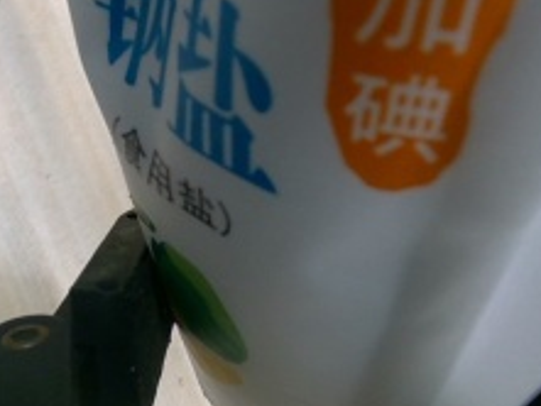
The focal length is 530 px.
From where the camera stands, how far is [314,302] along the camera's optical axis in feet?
0.203

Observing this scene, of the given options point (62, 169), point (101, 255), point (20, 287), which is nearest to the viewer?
point (101, 255)

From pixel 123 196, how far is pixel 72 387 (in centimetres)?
16.2

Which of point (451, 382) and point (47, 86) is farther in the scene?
point (47, 86)

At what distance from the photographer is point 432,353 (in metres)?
0.062

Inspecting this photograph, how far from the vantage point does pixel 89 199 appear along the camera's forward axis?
20.4cm

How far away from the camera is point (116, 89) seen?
0.065 m

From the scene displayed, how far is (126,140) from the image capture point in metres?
0.068

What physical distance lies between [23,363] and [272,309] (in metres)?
0.031

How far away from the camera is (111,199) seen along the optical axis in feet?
0.693

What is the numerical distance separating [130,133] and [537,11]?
46 millimetres

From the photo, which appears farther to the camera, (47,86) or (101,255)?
(47,86)

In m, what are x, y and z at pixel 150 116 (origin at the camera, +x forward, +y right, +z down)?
(0.062, -0.014, -0.010)

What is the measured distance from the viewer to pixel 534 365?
62 mm

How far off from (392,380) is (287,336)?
0.014 metres

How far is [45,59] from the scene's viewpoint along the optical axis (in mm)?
207

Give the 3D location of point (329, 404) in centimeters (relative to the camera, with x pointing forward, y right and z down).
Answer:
(7.2, 0.8, 2.7)

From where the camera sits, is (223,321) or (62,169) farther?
(62,169)

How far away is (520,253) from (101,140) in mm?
190

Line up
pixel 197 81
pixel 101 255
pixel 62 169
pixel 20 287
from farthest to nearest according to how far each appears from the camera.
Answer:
pixel 62 169, pixel 20 287, pixel 101 255, pixel 197 81

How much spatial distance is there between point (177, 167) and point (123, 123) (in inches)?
0.42

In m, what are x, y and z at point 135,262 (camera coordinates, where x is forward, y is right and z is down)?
(0.081, -0.021, 0.009)

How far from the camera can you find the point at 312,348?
6.6 centimetres
